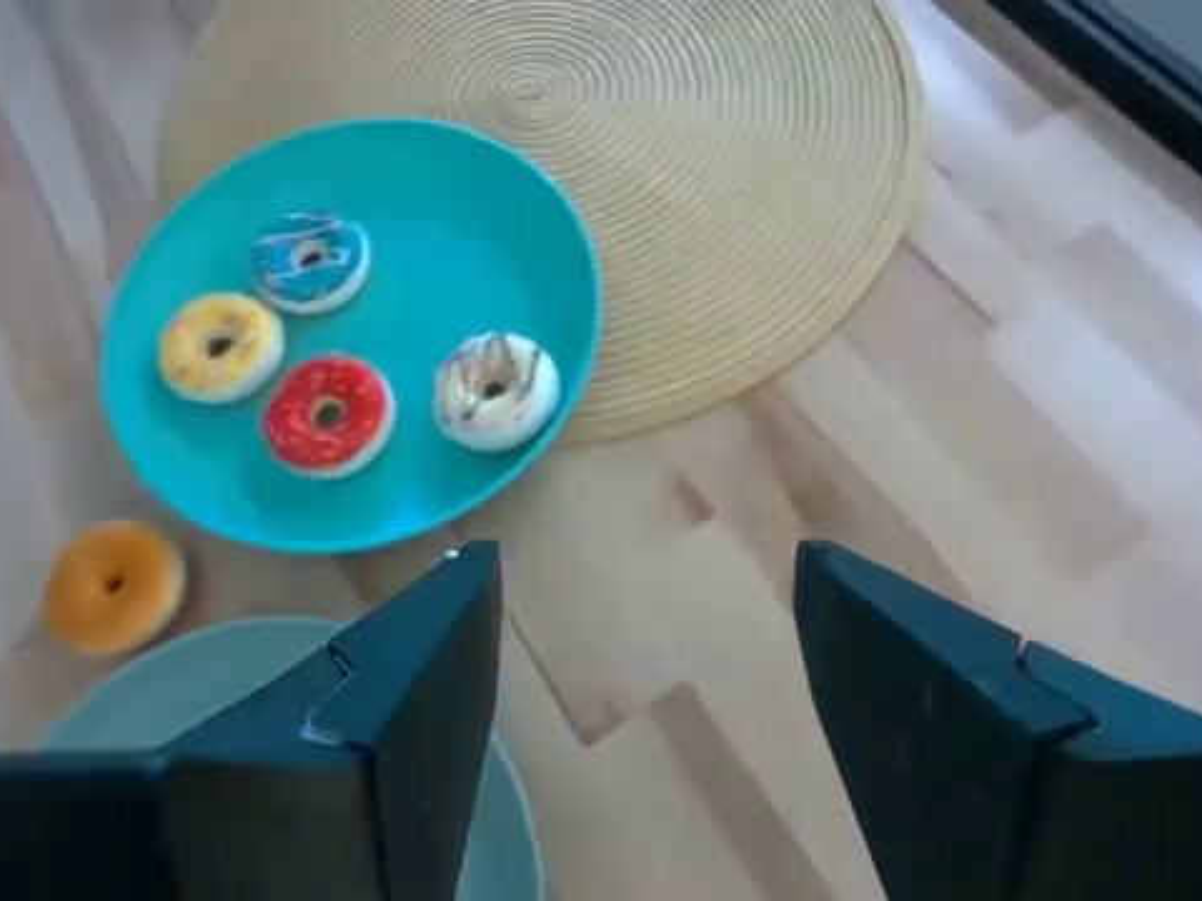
Q1. Suppose the robot's fingers can barely span the round teal plate at <467, 213>. Would they span the small pale cream donut at <499, 386>?
A1. Yes

Q2. If a printed copy of the photo were rotated by 180 degrees once, where would the red donut at <331, 409> be, right or left?
A2. Right

Q3. If the photo were flipped vertically, which side would the red donut at <331, 409> be on, right or left?
A3. Left

